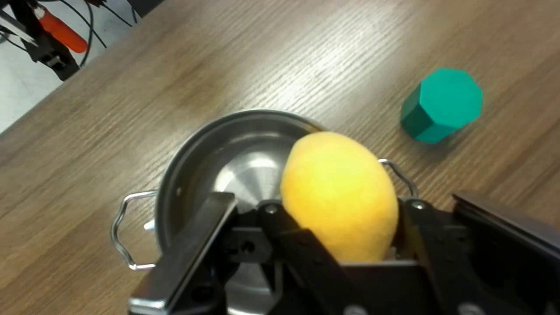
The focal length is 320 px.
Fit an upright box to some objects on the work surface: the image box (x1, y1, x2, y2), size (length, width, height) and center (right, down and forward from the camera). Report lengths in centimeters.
- green hexagonal block: [401, 68, 483, 144]; [4.2, 3.8, 3.7]; [10.7, -3.3, 22.1] cm

